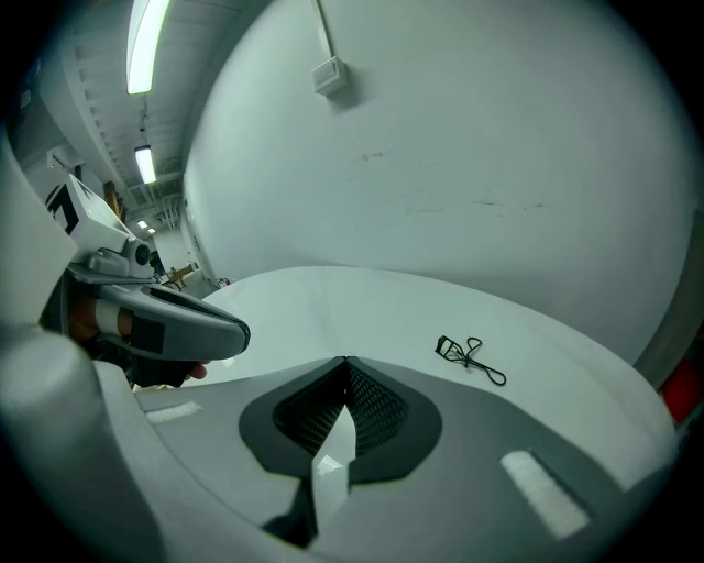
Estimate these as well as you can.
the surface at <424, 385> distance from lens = 7.1 centimeters
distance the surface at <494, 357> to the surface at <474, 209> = 29.2 centimeters
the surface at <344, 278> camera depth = 47.6 centimeters
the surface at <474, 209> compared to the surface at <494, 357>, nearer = the surface at <494, 357>
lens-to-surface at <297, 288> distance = 46.8 centimeters
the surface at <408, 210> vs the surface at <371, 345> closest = the surface at <371, 345>
